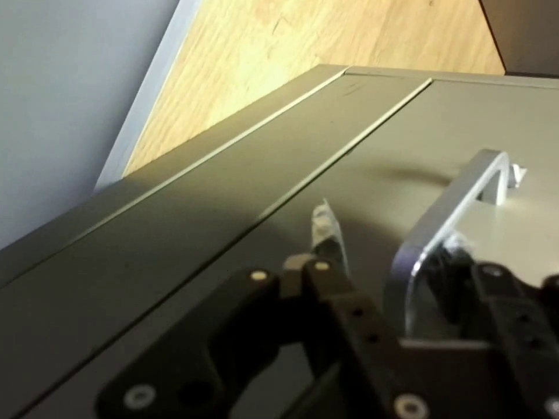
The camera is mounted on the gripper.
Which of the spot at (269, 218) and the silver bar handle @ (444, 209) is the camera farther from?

the spot at (269, 218)

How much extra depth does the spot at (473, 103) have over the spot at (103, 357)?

about 11.0 centimetres

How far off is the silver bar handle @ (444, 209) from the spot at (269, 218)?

about 9.1 centimetres

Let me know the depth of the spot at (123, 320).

about 18.2 centimetres

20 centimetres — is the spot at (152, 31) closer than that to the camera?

no

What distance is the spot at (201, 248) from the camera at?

about 21.1 centimetres

